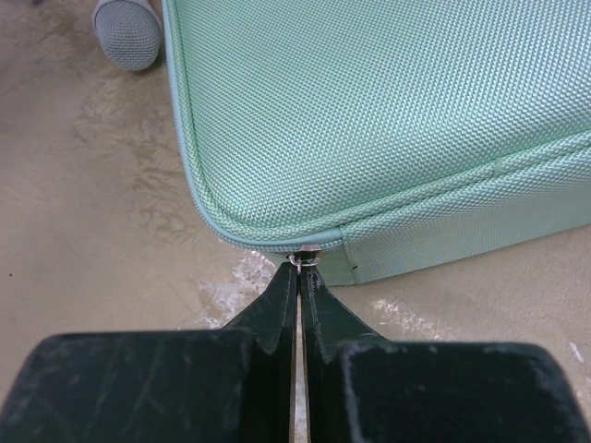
- Between point (237, 16) and point (431, 22), which is nearer the lens?
- Point (431, 22)
- Of the two, point (64, 120) and point (524, 416), which is closest to the camera?
- Point (524, 416)
- How much distance separates the camera from point (96, 194)?
- 10.6 inches
- Looking at this photo, is point (0, 129) farther from the camera than point (296, 95)? True or false?
- True
- Can you measure point (524, 416) to point (237, 16)?
- 6.5 inches
